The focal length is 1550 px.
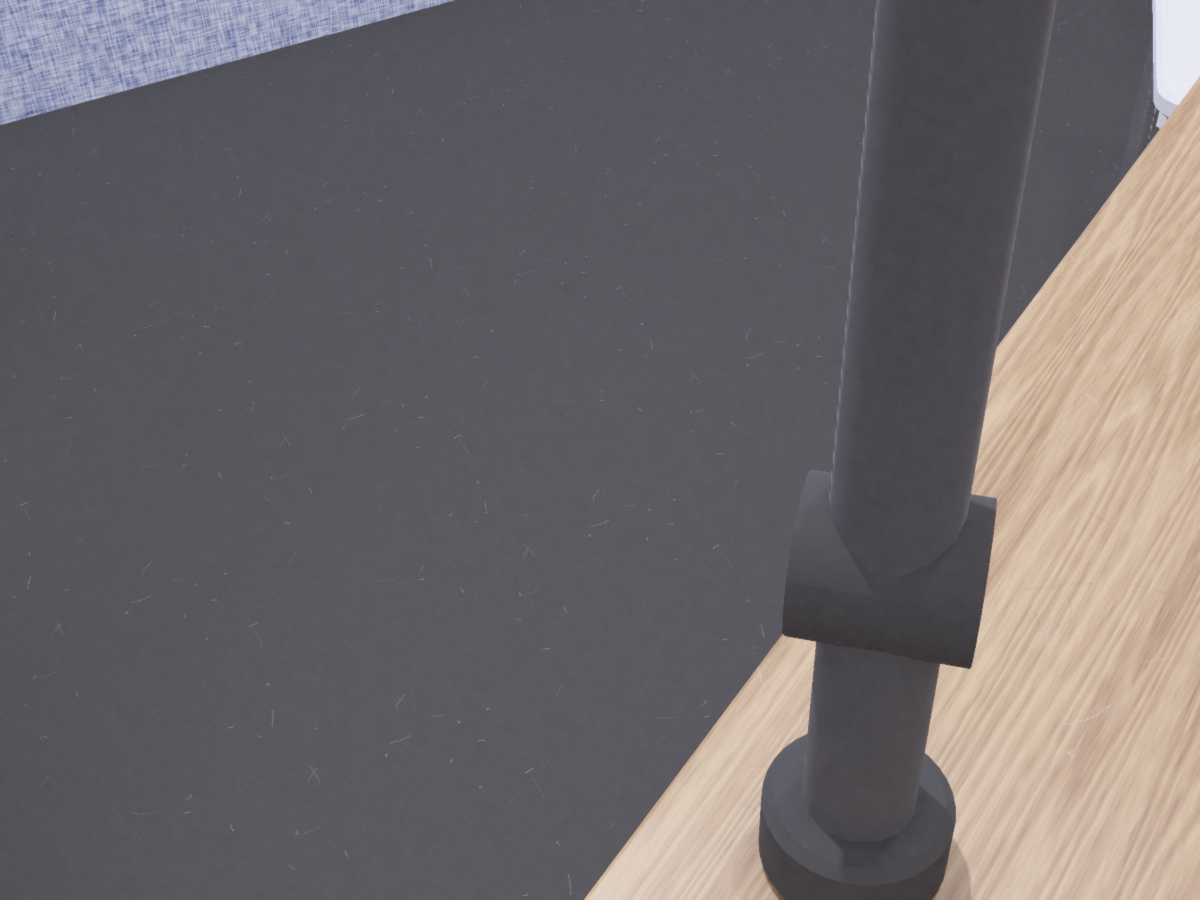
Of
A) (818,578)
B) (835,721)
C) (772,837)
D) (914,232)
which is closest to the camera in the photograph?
(914,232)

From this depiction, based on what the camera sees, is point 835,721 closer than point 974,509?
No

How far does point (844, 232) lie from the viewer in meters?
2.391

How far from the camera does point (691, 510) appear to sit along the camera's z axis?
1.934m

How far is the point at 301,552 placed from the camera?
6.228ft

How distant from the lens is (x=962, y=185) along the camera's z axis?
0.363 meters

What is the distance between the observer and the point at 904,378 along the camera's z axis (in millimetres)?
402

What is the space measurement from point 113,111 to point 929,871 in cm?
253.0

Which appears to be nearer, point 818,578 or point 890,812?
point 818,578

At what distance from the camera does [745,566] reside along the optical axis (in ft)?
6.097

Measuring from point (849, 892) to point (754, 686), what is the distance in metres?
0.118

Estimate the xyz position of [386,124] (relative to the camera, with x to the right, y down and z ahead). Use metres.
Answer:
(-0.369, -0.562, 2.684)

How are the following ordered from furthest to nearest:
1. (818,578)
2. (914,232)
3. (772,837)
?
1. (772,837)
2. (818,578)
3. (914,232)

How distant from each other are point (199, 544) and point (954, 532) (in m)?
1.589

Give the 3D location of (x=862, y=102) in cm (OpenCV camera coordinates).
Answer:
(45.5, -60.2, 269.3)

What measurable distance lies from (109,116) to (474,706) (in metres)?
1.526

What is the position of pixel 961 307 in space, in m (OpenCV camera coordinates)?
(0.090, -0.035, 0.387)

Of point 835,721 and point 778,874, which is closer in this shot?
point 835,721

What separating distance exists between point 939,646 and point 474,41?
261.2 cm

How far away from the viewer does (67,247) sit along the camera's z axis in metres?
2.422

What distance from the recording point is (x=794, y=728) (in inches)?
24.17

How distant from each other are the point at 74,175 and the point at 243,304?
51.4cm

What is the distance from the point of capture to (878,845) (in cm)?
53.1
